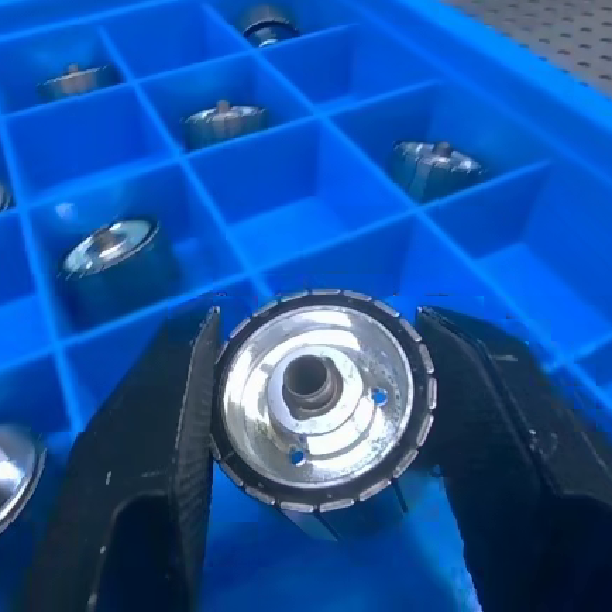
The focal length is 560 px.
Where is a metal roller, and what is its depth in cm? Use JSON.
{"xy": [325, 399], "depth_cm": 9.2}
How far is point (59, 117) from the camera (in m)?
0.21
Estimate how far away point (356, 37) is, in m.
0.24
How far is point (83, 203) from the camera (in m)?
0.18
